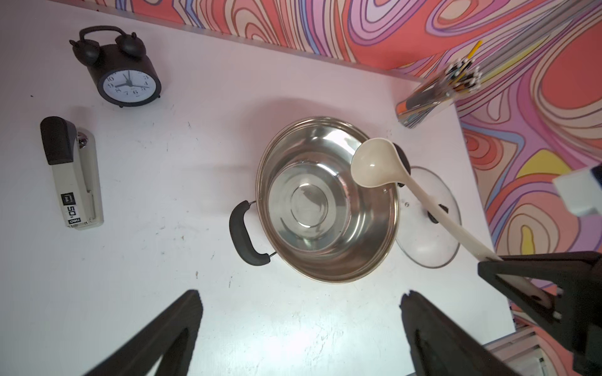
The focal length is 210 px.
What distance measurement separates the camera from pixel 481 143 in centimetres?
71.1

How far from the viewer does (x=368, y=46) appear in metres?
0.590

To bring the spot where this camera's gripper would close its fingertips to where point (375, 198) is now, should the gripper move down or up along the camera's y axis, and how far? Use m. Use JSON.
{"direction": "up", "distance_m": 0.025}

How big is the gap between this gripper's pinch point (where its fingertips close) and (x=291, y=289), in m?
0.331

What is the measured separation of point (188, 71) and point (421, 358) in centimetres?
53.1

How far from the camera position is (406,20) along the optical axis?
21.01 inches

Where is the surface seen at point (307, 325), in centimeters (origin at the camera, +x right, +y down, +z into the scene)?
(1.0, 24.5, 39.1)

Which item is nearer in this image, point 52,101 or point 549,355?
point 52,101

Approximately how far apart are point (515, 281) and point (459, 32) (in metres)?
0.646

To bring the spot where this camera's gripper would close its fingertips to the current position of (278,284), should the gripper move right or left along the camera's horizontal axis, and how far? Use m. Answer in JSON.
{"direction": "left", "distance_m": 0.044}

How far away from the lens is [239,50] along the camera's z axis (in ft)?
1.591

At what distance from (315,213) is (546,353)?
28.47 inches

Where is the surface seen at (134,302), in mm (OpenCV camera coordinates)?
(-254, 168, 319)

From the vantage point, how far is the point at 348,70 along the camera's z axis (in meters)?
0.591

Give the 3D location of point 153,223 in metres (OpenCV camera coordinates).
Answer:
(-0.248, 0.060, 0.350)

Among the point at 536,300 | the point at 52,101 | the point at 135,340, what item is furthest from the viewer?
the point at 52,101

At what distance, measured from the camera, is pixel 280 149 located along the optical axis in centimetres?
37.0

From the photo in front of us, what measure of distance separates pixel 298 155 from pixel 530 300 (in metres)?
0.365

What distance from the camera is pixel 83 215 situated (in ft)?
0.977

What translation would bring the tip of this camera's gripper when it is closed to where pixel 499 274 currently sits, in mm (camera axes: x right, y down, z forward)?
(208, 38, 126)

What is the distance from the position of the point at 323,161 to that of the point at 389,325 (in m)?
0.355

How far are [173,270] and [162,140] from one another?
0.216 m

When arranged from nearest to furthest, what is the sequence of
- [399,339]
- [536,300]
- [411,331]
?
[411,331] < [536,300] < [399,339]

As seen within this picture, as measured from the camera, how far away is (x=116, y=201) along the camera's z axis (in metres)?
0.341

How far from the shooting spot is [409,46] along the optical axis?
60.5 centimetres

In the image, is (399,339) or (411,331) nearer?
(411,331)

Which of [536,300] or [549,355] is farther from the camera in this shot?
[549,355]
